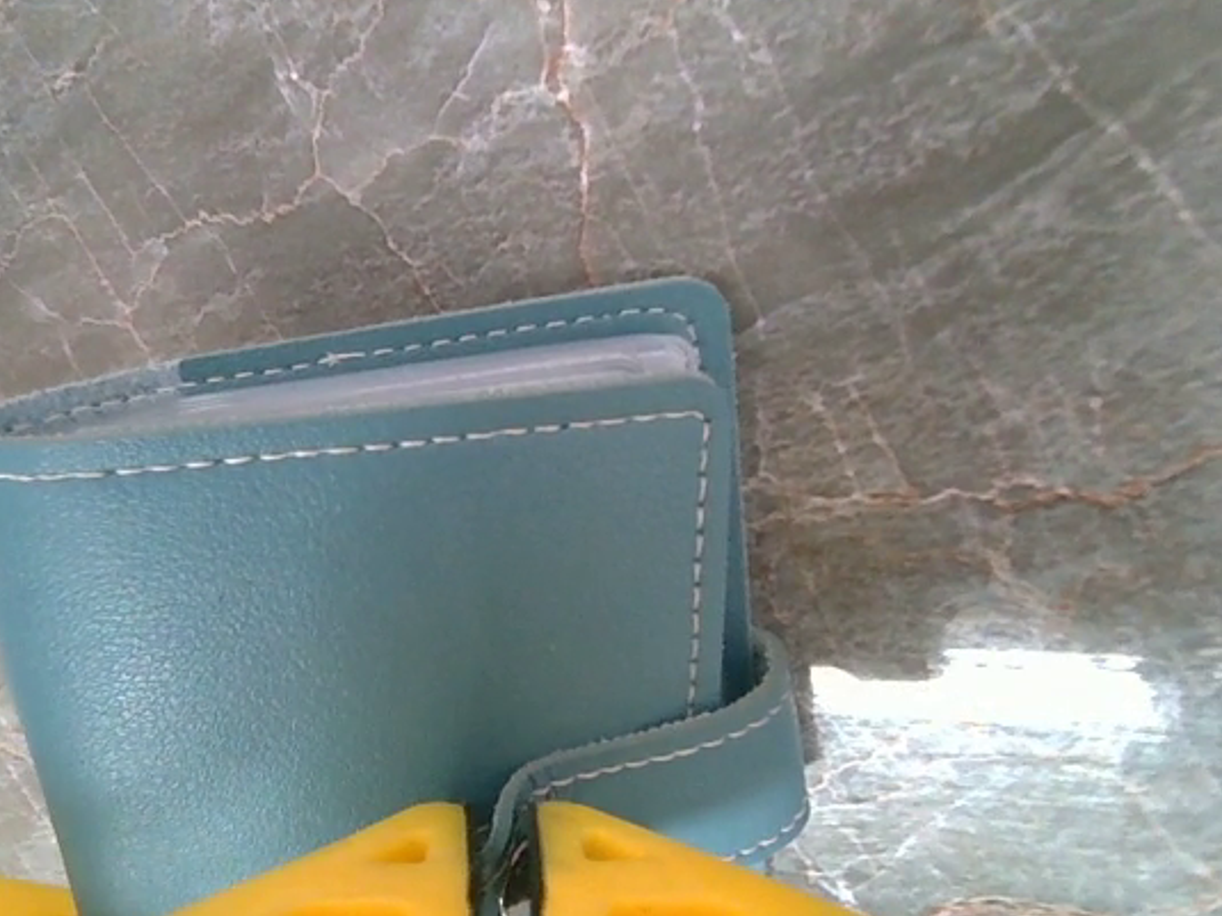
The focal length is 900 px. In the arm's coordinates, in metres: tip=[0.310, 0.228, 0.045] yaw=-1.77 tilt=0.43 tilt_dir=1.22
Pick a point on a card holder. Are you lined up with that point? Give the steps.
Card holder: at (282, 633)
Going straight down, the gripper lands at: (609, 692)
Offset right in the image ≈ -0.019 m
Offset up in the image ≈ 0.027 m
Image right, in the arm's axes = (cos(yaw), sin(yaw)) = (cos(-1.77), sin(-1.77)) = (-0.198, -0.980)
Image up, in the arm's axes = (-sin(yaw), cos(yaw)) = (0.980, -0.198)
Move = offset right × image right + offset up × image up = -0.019 × (-0.198, -0.980) + 0.027 × (0.980, -0.198) = (0.030, 0.013) m
Goal = tip + move = (0.310, 0.228) + (0.030, 0.013) = (0.340, 0.241) m
Distance to move = √(0.030² + 0.013²) = 0.033 m
Lined up (within 0.02 m)? 0.033 ≥ 0.02, so no
